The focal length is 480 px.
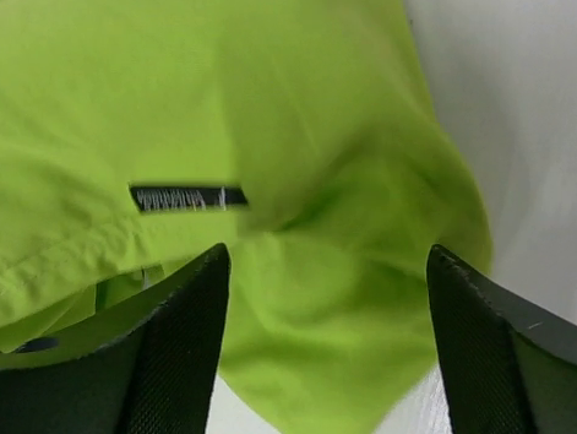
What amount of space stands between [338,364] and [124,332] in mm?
144

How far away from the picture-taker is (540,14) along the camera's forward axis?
0.19 meters

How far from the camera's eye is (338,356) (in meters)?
0.21

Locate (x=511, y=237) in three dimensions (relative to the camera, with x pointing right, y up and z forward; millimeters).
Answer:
(91, -8, 190)

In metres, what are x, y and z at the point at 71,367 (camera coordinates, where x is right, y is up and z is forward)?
(-0.028, -0.020, 0.064)

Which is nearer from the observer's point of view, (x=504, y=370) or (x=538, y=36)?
(x=504, y=370)

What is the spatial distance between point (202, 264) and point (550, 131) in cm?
14.7

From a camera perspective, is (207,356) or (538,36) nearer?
(207,356)

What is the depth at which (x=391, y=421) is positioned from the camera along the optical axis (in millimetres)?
213

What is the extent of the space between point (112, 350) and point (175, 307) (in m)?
0.03

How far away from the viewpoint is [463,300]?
0.351ft

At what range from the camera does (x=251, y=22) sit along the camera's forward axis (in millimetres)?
185

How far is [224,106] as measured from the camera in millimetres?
192

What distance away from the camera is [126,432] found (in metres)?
0.08

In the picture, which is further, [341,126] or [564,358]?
[341,126]

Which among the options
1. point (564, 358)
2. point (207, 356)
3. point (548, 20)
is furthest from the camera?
point (548, 20)

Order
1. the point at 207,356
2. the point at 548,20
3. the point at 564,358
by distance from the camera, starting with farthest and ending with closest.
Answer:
1. the point at 548,20
2. the point at 207,356
3. the point at 564,358

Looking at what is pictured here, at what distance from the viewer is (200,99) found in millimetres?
194

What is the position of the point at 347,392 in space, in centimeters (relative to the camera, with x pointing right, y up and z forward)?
(2.6, -7.8, 21.1)

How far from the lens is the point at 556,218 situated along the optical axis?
181 millimetres

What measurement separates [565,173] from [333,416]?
144 millimetres

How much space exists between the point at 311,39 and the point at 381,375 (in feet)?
0.47

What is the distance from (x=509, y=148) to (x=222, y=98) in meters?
0.12
